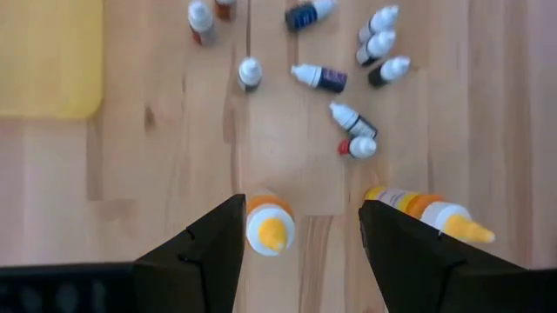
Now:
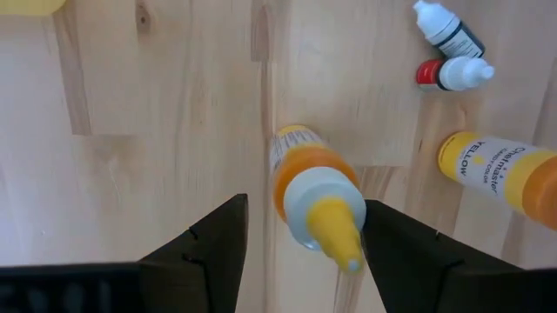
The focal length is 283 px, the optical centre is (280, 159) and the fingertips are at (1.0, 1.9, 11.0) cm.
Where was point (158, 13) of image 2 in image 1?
[160, 114]
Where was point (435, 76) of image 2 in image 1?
[348, 149]
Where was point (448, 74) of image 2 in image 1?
[353, 148]
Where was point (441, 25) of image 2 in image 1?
[347, 117]
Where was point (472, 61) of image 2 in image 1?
[364, 139]
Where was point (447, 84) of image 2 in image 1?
[355, 155]
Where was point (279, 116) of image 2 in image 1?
[244, 182]
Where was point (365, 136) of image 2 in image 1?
[308, 193]
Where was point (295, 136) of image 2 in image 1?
[255, 191]
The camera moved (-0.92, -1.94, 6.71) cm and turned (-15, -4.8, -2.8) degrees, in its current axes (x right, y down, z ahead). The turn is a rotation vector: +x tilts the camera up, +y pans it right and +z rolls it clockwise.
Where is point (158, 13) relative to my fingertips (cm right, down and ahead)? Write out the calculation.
In image 1: (160, 114)
Lens distortion: small
Without the rotation = (160, 114) rotated by (15, 4.8, 2.8) degrees = (183, 30)
Shift in x = 183 - 158 = 25 px
Pixels from centre = 183 - 280 = -97 px
Depth = (focal length × move right - pixels from centre × move ahead) / shift = (283 × (-0.92) - (-97) × 6.71) / 25 = (-260.36 - (-650.87)) / 25 = 390.51 / 25 = 15.6 cm
Right of the camera = (x - centre x) × depth / focal length = (158 - 280) × 15.6 / 283 = -6.7 cm
Down from the camera = (y - centre y) × depth / focal length = (13 - 159) × 15.6 / 283 = -8.0 cm
From the fingertips = (right, down, depth) - fingertips = (-6.7, -8.0, 15.6) - (1.0, 1.9, 11.0) = (-7.7, -9.9, 4.6) cm
Between the fingers? no
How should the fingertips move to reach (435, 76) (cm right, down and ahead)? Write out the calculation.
In image 1: (348, 149)
Lens distortion: small
Without the rotation = (348, 149) rotated by (15, 4.8, 2.8) degrees = (380, 75)
Shift in x = 380 - 435 = -55 px
Pixels from centre = 380 - 280 = 100 px
Depth = (focal length × move right - pixels from centre × move ahead) / shift = (283 × (-0.92) - 100 × 6.71) / (-55) = (-260.36 - 671) / (-55) = -931.36 / (-55) = 16.9 cm
Right of the camera = (x - centre x) × depth / focal length = (435 - 280) × 16.9 / 283 = 9.3 cm
Down from the camera = (y - centre y) × depth / focal length = (76 - 159) × 16.9 / 283 = -5.0 cm
From the fingertips = (right, down, depth) - fingertips = (9.3, -5.0, 16.9) - (1.0, 1.9, 11.0) = (8.3, -6.9, 5.9) cm
Between the fingers? no
